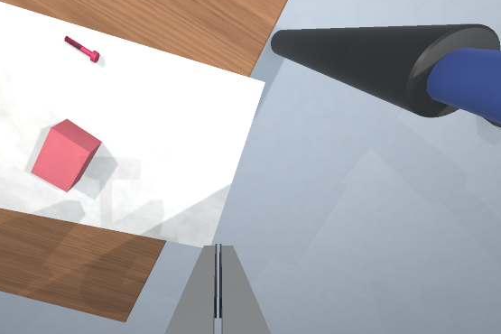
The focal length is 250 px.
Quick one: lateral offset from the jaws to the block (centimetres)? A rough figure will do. 19 to the left
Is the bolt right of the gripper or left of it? left
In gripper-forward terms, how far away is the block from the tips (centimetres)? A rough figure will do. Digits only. 19
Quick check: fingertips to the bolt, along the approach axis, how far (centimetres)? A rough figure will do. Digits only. 22
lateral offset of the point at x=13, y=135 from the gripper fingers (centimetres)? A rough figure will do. 27 to the left
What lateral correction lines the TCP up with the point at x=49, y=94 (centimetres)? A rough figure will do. 20 to the left
